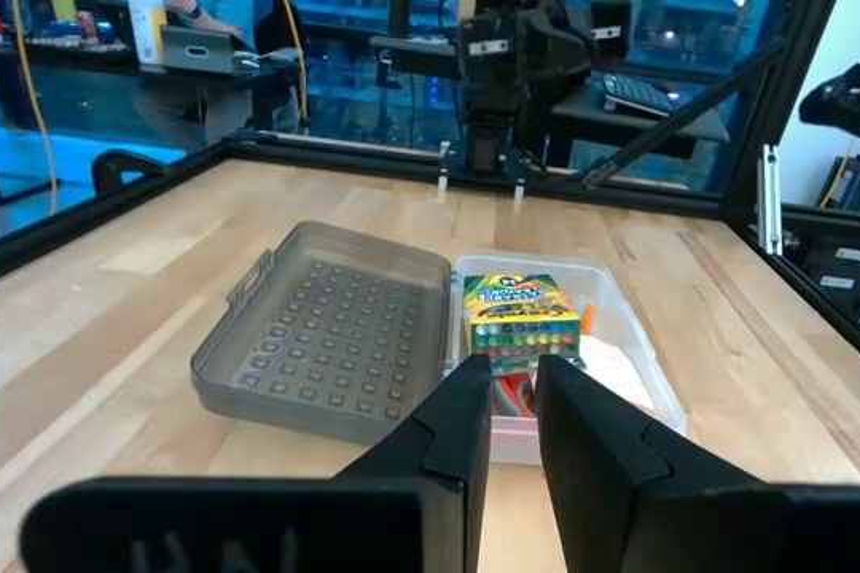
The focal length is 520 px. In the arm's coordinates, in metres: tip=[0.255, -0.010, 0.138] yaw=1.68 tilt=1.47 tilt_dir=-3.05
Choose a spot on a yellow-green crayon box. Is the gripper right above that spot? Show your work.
Yellow-green crayon box: at (521, 319)
Spot straight below the gripper: below the picture
Gap right in the picture ≈ 0.038 m
Gap up in the picture ≈ 0.201 m
Picture right, in the arm's axes = (cos(yaw), sin(yaw)) = (cos(1.68), sin(1.68)) = (-0.109, 0.994)
Picture up, in the arm's axes = (-sin(yaw), cos(yaw)) = (-0.994, -0.109)
Move = gap right × picture right + gap up × picture up = 0.038 × (-0.109, 0.994) + 0.201 × (-0.994, -0.109) = (-0.204, 0.016) m
New position = tip + move = (0.255, -0.010) + (-0.204, 0.016) = (0.051, 0.006) m
Distance to move = √((-0.204)² + 0.016²) = 0.205 m
Lined up (within 0.02 m)? 0.205 ≥ 0.02, so no
